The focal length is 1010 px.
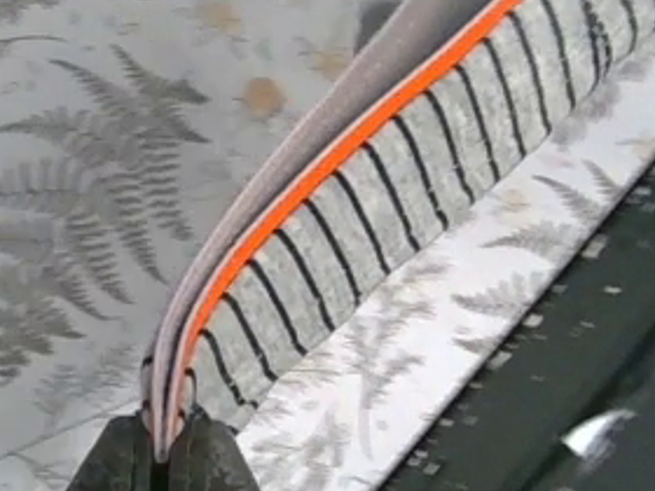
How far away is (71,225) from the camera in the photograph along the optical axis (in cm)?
42.9

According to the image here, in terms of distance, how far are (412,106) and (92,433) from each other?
310mm

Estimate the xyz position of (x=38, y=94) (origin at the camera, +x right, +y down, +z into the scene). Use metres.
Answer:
(-0.128, -0.067, 0.436)

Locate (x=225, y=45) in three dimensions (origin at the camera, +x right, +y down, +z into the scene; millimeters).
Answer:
(-48, -91, 464)

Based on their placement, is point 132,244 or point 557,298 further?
point 557,298

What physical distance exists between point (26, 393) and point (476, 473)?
0.665 feet

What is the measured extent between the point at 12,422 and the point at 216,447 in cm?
31.4

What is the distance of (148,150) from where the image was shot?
0.445 metres

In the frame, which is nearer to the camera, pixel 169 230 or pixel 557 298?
pixel 169 230

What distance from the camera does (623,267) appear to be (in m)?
0.497

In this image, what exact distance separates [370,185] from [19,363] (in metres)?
0.304

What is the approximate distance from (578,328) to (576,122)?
3.91 inches

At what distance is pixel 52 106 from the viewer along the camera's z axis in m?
0.436

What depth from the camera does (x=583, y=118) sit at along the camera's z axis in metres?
0.507

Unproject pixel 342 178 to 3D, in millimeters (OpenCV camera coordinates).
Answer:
(2, -9, 144)

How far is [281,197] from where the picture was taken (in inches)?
5.57

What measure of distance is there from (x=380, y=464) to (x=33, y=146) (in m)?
0.207

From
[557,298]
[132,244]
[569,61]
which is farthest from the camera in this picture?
[557,298]

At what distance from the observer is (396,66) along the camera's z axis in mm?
143

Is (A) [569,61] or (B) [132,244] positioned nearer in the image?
(A) [569,61]

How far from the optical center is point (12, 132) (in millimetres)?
429

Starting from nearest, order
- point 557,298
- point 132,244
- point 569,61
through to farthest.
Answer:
point 569,61 < point 132,244 < point 557,298

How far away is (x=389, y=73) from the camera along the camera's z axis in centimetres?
14.3
